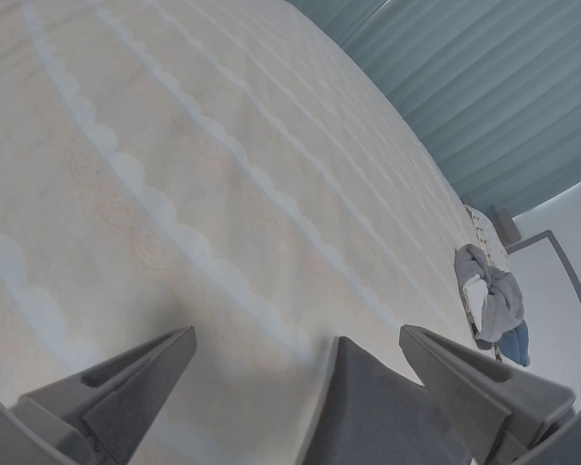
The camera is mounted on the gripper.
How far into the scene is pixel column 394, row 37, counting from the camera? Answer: 94.0 cm.
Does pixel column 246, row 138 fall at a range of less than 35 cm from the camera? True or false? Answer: True.
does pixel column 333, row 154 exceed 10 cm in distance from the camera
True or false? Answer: True.
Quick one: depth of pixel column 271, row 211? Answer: 16.1 cm.
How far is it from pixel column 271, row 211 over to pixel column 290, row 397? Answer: 12.2 cm.
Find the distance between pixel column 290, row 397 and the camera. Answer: 11.2 cm.
